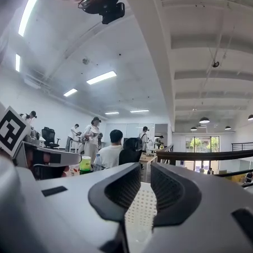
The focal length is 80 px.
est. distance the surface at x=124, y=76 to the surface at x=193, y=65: 2.68 m
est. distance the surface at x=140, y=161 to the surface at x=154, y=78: 3.14 m
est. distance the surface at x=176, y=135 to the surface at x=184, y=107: 2.03 m
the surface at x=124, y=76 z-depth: 3.28 m
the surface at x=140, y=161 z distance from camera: 1.48 m
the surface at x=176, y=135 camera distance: 5.23 m
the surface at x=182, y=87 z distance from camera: 3.09 m
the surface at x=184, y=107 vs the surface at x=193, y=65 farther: the surface at x=184, y=107
